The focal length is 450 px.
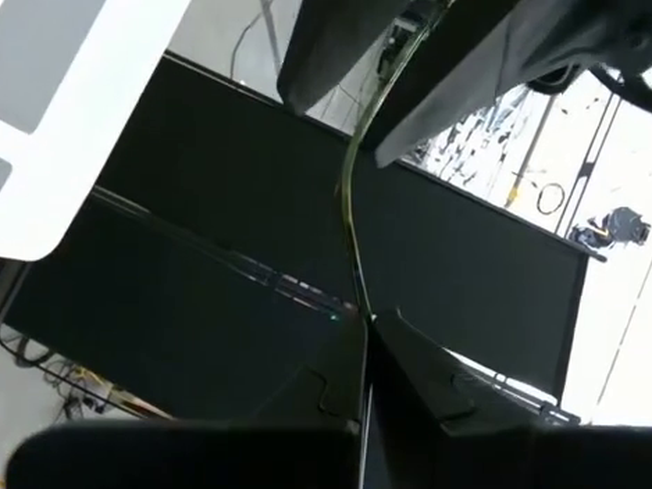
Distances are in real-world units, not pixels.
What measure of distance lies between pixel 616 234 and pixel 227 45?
2892mm

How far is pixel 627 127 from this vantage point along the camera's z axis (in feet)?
10.64

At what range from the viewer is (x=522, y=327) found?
4.633 ft

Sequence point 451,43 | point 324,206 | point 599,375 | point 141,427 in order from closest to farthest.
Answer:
point 141,427 < point 451,43 < point 324,206 < point 599,375

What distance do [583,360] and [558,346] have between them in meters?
2.06

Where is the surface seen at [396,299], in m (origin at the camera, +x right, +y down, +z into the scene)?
(0.223, 0.173, 1.422)

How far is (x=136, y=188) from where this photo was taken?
145.4 cm

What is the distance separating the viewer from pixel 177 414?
1.48 meters

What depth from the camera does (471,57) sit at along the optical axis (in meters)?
0.09

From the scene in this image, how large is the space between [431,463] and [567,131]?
12.457 ft

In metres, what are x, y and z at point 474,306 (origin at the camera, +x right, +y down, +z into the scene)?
(0.467, 0.195, 1.417)

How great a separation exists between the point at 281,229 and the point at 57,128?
3.637 feet

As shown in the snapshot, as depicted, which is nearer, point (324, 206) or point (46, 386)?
point (324, 206)

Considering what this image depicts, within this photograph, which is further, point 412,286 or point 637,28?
point 412,286

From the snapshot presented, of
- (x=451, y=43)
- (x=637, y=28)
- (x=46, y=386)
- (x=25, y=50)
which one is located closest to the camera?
(x=451, y=43)

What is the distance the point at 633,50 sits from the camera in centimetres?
11.7

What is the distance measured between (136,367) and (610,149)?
3396 millimetres

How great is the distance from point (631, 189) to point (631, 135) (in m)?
0.39

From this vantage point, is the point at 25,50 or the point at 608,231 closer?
the point at 25,50

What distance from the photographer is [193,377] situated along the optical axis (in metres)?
1.47

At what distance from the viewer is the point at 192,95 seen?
1.41 metres

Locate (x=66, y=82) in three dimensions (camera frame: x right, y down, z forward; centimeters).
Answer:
(-18.5, -11.5, 31.5)

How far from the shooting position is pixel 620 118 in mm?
3249
